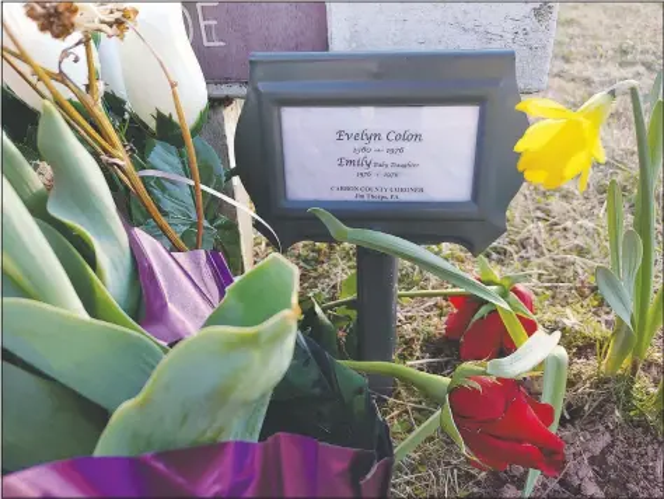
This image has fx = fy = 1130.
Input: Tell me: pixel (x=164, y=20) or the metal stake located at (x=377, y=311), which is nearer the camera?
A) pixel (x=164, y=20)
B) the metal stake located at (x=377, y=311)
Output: A
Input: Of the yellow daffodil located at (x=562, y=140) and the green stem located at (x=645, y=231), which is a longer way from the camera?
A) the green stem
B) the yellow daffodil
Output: A
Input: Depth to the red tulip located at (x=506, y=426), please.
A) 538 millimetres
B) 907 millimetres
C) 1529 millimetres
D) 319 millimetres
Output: A
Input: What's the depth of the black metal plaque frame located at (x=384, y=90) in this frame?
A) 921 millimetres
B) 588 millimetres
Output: B
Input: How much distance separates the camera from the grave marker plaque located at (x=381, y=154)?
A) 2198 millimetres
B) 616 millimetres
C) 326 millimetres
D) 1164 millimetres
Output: B
